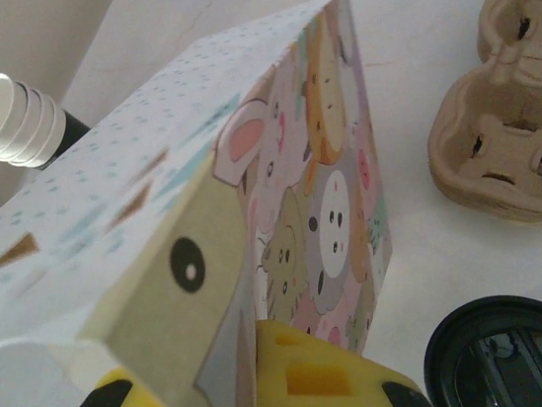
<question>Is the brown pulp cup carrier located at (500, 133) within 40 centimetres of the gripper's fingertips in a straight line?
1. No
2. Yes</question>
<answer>2</answer>
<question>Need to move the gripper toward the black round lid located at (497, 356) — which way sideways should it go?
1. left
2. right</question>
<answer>2</answer>
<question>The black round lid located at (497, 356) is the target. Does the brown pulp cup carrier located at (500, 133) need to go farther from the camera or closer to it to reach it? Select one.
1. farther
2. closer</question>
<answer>2</answer>
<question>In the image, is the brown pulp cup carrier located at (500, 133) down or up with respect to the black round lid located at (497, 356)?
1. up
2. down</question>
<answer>1</answer>
